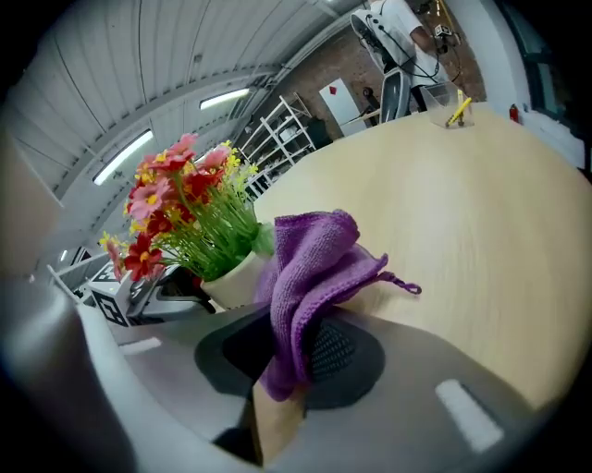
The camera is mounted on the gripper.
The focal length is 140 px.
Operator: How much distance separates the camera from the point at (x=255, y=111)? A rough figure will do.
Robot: Somewhere near 373 cm.
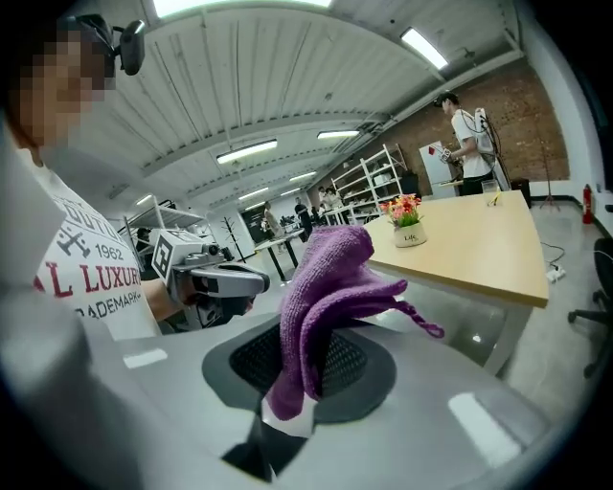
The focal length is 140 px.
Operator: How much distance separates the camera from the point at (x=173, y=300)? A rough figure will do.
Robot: Somewhere near 15 cm.
